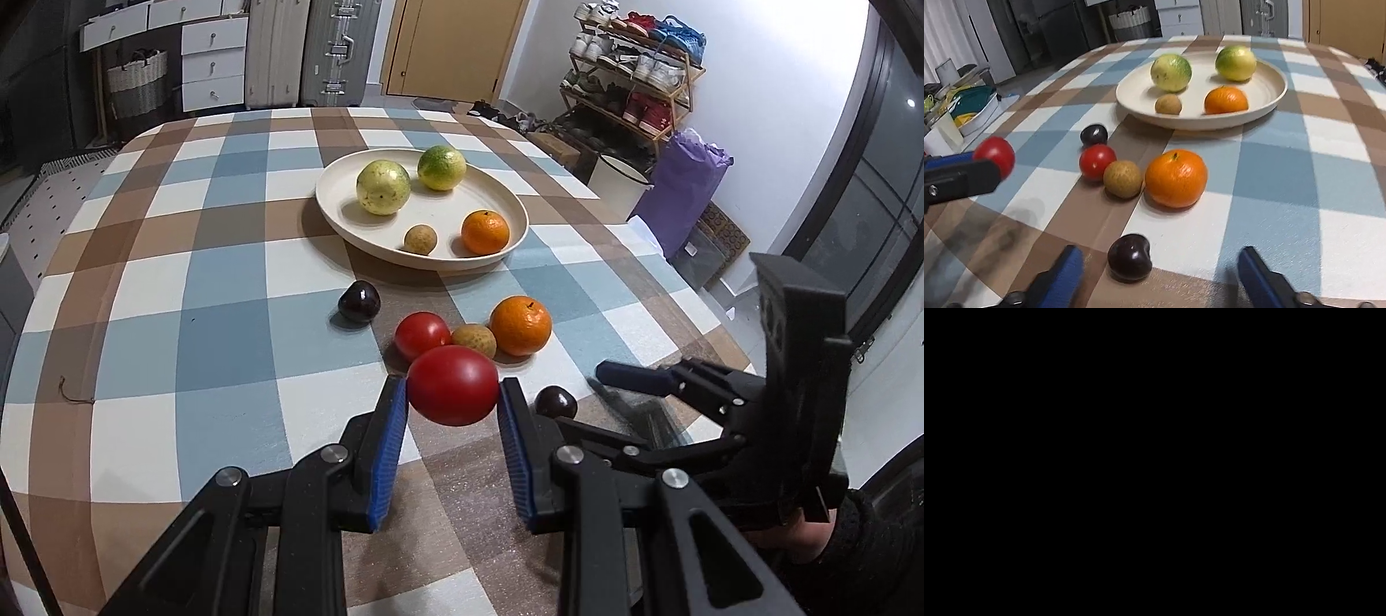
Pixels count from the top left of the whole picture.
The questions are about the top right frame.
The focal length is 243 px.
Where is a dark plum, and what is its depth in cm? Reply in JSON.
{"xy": [1129, 258], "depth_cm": 12.5}
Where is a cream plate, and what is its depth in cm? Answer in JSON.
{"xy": [1266, 108], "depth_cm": 19.3}
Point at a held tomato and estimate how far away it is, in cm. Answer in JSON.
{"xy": [994, 158], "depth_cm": 11.0}
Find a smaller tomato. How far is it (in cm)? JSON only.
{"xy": [1098, 162], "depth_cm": 18.0}
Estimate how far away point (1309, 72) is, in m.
0.299
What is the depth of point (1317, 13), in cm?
140.7
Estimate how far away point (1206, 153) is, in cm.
20.2
